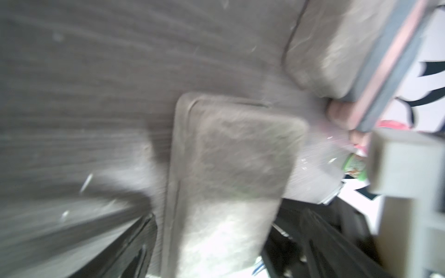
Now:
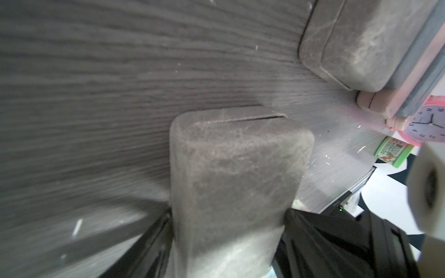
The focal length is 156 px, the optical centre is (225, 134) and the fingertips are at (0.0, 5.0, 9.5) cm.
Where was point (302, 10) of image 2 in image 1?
[286, 28]
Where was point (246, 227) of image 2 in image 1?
[240, 198]
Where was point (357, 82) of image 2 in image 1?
[325, 86]
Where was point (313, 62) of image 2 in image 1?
[294, 68]
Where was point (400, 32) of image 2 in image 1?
[353, 52]
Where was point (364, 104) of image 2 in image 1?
[332, 115]
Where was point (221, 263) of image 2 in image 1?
[214, 230]
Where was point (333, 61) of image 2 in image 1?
[308, 65]
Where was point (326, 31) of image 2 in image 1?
[303, 44]
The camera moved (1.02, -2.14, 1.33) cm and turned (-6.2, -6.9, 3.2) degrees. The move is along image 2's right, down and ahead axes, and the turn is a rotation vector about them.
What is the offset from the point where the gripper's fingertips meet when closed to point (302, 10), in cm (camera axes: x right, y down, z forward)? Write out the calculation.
Match in image 1: (286, 28)
Lens distortion: small, but non-square pixels can throw off triangulation
Estimated depth ≈ 7.8 cm
Right of the camera ≈ 3.8 cm
Down from the camera ≈ -5.8 cm
Offset = (right, down, depth) − fingertips = (3.8, -5.8, 7.8) − (0.0, 5.0, 9.5) = (3.8, -10.8, -1.7) cm
Between the fingers? no
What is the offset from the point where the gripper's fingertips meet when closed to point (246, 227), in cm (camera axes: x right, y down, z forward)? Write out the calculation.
Match in image 1: (240, 198)
Lens distortion: small
Without the rotation = (240, 198) rotated by (6.2, 6.9, -3.2) degrees = (261, 179)
Parallax in y = 179 − 227 = -48 px
Pixels from centre = 179 − 134 = 45 px
Depth = (focal length × move down − pixels from centre × move ahead) / parallax = (156 × (-2.14) − 45 × 1.33) / (-48) = (-333.84 − 59.85) / (-48) = -393.69 / (-48) = 8.2 cm
Right of the camera ≈ 1.1 cm
Down from the camera ≈ 4.6 cm
Offset = (right, down, depth) − fingertips = (1.1, 4.6, 8.2) − (0.0, 5.0, 9.5) = (1.1, -0.4, -1.3) cm
Between the fingers? yes
